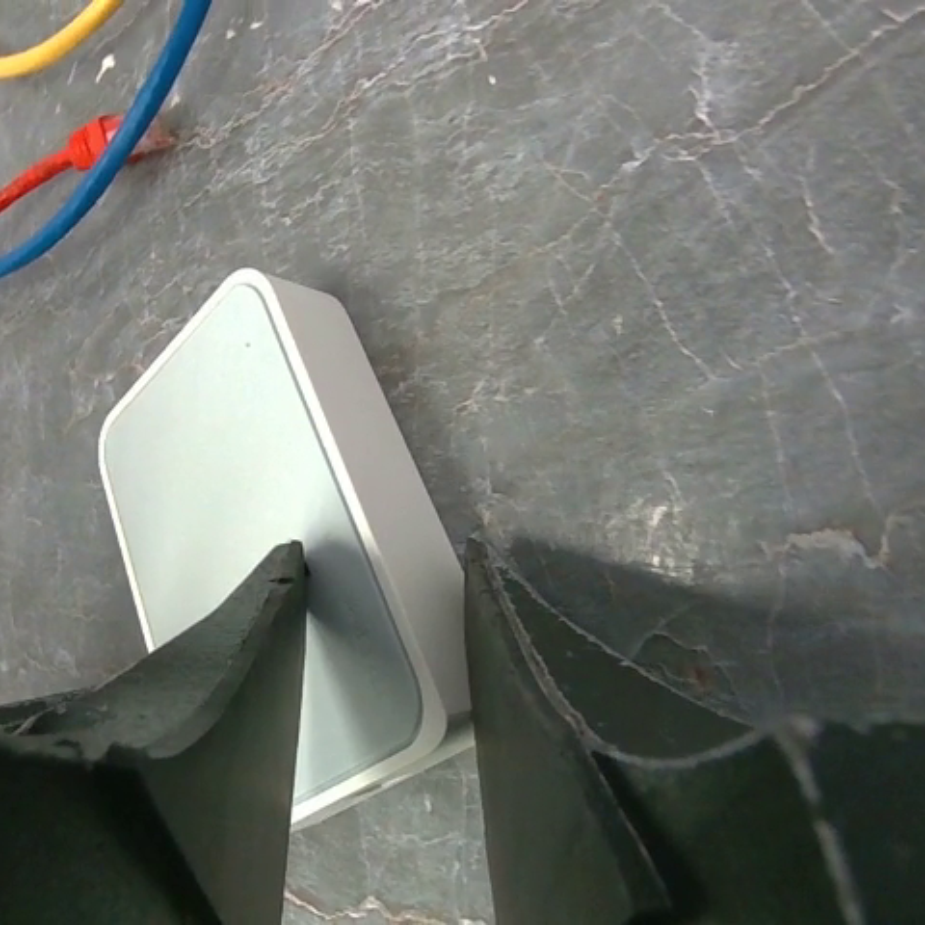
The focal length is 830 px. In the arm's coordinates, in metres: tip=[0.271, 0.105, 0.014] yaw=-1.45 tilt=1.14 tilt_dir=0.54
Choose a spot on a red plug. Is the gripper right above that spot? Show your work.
Red plug: pixel (99, 130)
Spot straight below the gripper: (386, 561)
Error right in the image: about -0.106 m
Error up in the image: about 0.117 m
Image right, in the arm's axes = (cos(yaw), sin(yaw)) = (cos(-1.45), sin(-1.45)) = (0.121, -0.993)
Image up, in the arm's axes = (-sin(yaw), cos(yaw)) = (0.993, 0.121)
Move = error right * image right + error up * image up = -0.106 * (0.121, -0.993) + 0.117 * (0.993, 0.121) = (0.103, 0.119) m
Target = tip + move = (0.271, 0.105) + (0.103, 0.119) = (0.374, 0.224) m
Length of the move = sqrt(0.103^2 + 0.119^2) = 0.157 m
Lined up (within 0.02 m)? 0.157 >= 0.02, so no
